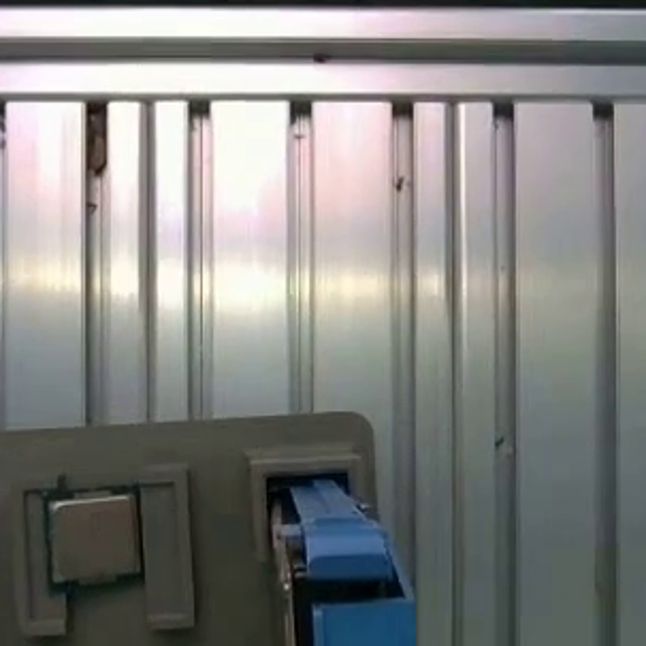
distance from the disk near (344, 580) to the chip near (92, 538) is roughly 16.1 cm
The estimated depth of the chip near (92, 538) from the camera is 31.0 cm.
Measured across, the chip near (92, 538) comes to 3.3 cm.
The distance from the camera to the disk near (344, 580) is 17.2 cm.
